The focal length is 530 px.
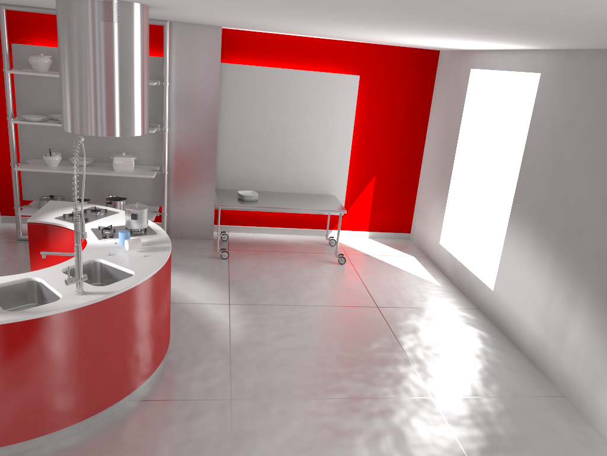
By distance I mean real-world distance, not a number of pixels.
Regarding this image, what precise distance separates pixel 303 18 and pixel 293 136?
294 centimetres

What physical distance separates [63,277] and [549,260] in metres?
3.74

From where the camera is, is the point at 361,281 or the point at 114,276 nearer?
the point at 114,276

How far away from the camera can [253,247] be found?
6.69 metres

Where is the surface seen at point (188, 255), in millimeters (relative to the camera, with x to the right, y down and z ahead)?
(-1362, 327, 6240)

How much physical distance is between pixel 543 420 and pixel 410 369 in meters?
1.02

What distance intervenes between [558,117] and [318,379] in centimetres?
291

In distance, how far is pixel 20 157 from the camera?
6237 mm

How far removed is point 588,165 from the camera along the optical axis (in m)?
3.99

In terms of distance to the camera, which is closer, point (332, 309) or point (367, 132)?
point (332, 309)

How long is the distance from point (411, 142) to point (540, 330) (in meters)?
3.41

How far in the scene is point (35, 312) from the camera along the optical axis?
2.87 m

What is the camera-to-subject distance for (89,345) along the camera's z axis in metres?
3.13

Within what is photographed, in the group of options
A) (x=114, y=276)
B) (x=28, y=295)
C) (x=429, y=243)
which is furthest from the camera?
(x=429, y=243)

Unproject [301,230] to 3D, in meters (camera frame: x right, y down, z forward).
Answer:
(-0.03, 0.04, 7.32)

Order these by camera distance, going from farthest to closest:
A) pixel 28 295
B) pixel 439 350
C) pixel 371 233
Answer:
pixel 371 233
pixel 439 350
pixel 28 295

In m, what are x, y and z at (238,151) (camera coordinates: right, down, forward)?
(-0.81, -0.95, 6.58)

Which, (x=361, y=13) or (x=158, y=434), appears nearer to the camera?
(x=361, y=13)

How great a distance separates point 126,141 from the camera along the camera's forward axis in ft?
20.8

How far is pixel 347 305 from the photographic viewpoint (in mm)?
5342

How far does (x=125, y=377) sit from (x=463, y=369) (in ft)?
8.77

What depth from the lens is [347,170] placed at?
6.85 m

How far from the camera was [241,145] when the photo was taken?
656 centimetres
